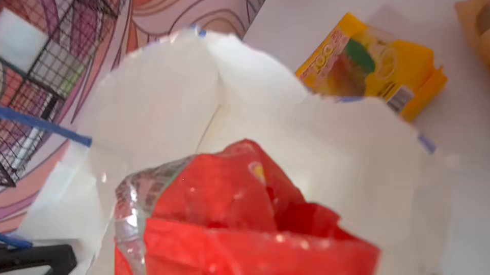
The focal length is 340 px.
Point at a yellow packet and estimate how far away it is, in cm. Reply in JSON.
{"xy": [358, 65], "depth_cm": 43.6}
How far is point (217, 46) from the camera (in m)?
0.201
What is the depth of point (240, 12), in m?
0.737
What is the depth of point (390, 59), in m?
0.407
